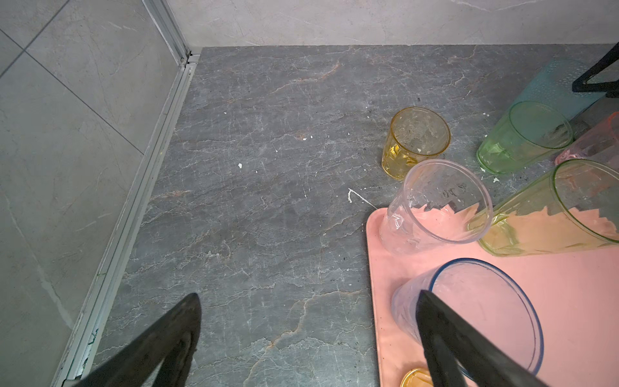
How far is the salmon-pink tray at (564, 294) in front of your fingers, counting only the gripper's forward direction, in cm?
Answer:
13.7 cm
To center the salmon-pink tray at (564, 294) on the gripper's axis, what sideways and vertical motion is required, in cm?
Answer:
35.4 cm right; 17.5 cm down
